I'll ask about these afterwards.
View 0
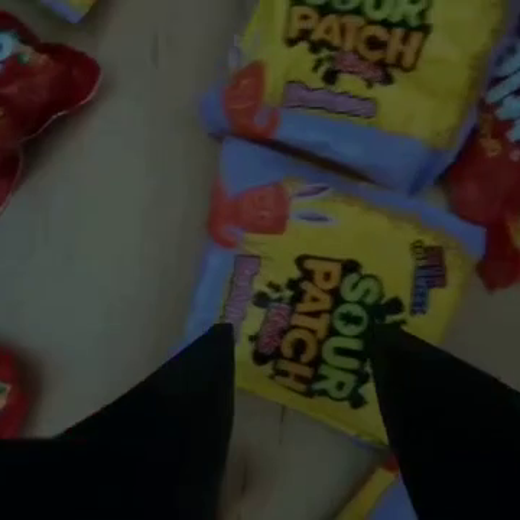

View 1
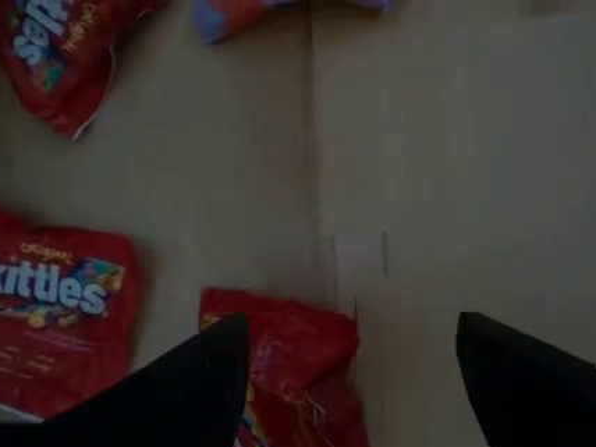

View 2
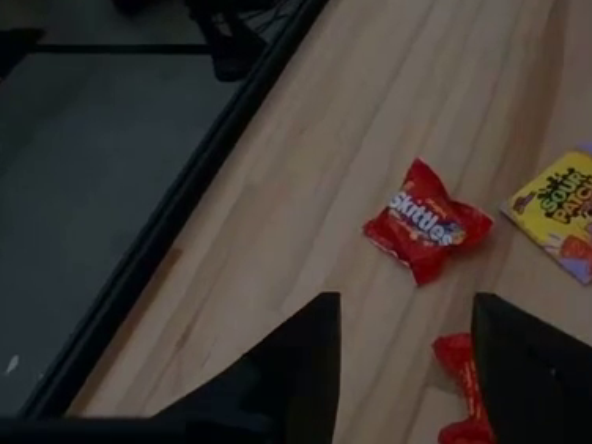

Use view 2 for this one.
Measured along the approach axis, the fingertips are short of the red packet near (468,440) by 11 cm.
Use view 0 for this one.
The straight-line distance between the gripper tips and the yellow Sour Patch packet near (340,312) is 2 cm.
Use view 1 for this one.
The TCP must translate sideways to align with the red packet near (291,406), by 2 cm left.
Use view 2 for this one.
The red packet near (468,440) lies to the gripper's right.
